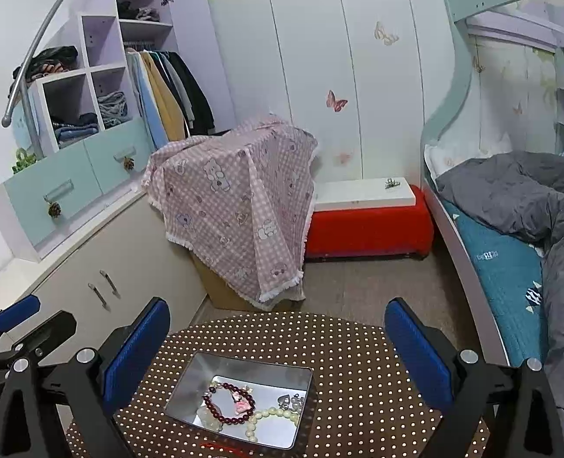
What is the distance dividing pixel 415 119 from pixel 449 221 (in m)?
0.67

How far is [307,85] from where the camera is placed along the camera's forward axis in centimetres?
137.1

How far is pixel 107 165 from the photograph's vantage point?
2.909 feet

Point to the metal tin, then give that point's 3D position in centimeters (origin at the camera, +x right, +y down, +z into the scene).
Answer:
(190, 381), at (-10.6, 17.9, 26.6)

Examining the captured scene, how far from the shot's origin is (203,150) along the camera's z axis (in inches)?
41.55

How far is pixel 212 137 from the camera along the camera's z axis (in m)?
1.31

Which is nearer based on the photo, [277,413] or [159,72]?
[277,413]

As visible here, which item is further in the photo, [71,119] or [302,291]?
[302,291]

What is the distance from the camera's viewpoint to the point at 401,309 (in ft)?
0.31

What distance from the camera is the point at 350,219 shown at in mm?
1361

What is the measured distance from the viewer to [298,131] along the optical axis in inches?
52.45

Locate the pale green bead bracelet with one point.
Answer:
[273,416]

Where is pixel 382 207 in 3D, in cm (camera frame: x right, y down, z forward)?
(51.9, -11.3, 132.7)

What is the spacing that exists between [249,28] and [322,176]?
1027 mm

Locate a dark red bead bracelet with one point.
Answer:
(229,405)

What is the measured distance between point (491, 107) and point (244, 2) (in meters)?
1.58

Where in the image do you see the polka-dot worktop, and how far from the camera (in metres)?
(364,377), 0.283 metres

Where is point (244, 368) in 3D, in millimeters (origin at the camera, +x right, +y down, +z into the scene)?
(-43, 162, 280)

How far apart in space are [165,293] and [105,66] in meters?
1.04

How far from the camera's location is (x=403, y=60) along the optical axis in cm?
116.2

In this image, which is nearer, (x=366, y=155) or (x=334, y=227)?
(x=334, y=227)
